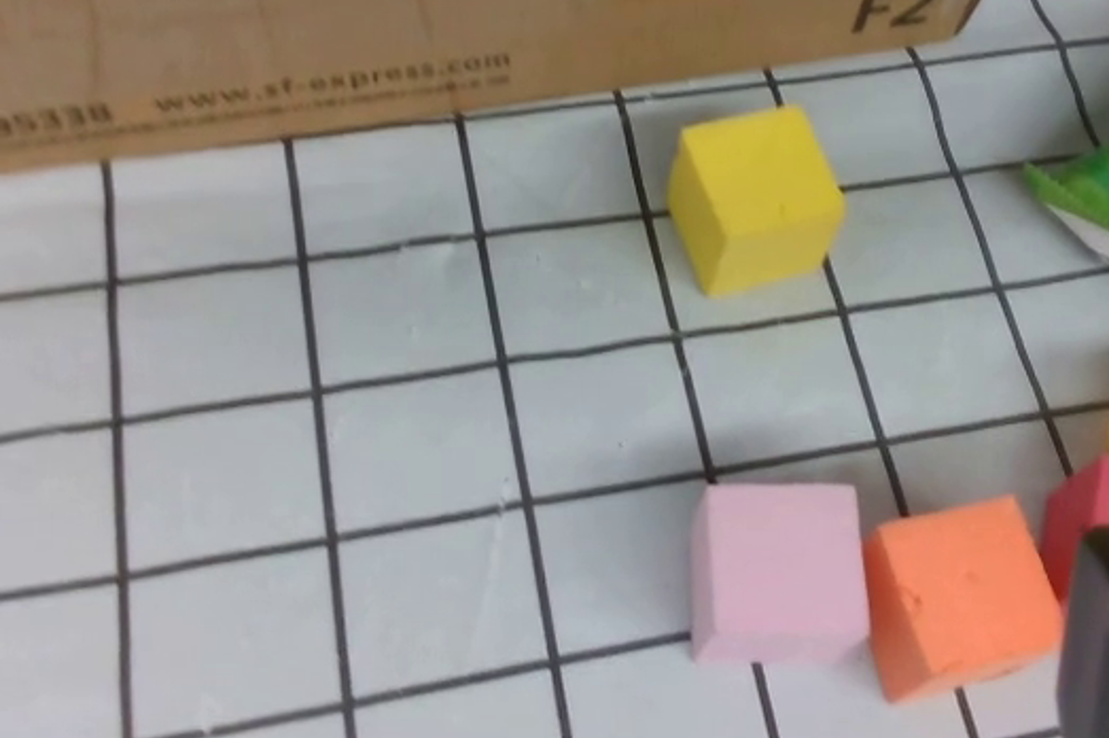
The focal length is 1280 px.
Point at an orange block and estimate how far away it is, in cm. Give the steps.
Position in the image: (959, 590)
Opposite edges: (938, 514), (979, 679)
Size in pixels = √((979 - 938)² + (679 - 514)²) = 170 px
Real size ≈ 3.9 cm
Distance from the camera = focal length · real size / size in pixels = 1280 · 3.9 / 170 = 29.4 cm
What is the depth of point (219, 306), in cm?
35.4
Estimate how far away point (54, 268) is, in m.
0.353
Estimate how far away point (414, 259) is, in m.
0.368
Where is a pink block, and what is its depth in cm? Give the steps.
Position in the image: (779, 584)
Opposite edges: (780, 486), (780, 660)
Size in pixels = 660 - 486 = 174 px
Real size ≈ 4.4 cm
Distance from the camera = focal length · real size / size in pixels = 1280 · 4.4 / 174 = 32.4 cm
